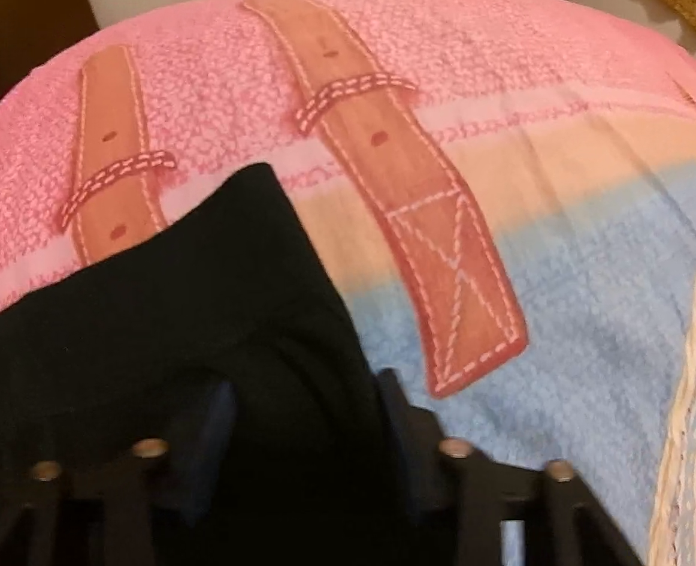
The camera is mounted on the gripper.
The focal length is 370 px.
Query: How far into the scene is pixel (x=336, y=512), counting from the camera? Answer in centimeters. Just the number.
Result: 9.9
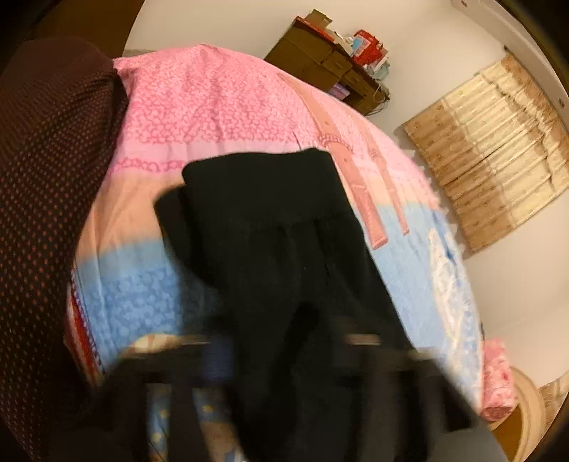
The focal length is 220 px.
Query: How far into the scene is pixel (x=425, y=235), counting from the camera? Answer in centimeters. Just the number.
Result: 34.6
